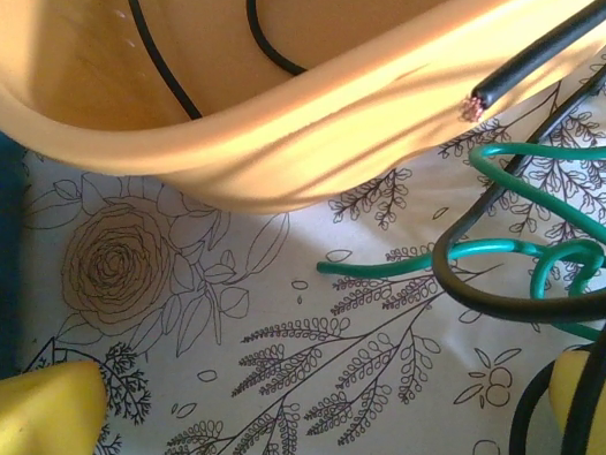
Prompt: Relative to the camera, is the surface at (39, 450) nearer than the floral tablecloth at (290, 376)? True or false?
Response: True

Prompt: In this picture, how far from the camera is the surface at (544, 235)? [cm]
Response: 11.0

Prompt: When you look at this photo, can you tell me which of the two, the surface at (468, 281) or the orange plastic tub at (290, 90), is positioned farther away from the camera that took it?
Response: surface at (468, 281)

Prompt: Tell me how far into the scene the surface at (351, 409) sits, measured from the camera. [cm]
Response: 11.0

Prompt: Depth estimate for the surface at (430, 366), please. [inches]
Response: 4.2

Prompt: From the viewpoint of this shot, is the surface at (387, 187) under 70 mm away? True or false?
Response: False

